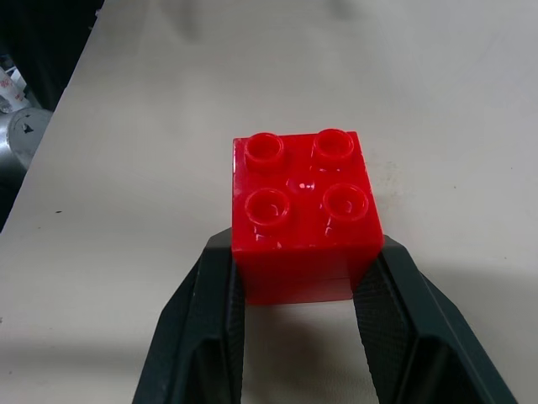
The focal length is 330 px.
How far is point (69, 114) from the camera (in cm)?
14.2
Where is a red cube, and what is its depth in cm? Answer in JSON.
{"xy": [307, 233], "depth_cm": 7.0}
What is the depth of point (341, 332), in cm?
8.8
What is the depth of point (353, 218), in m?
0.07
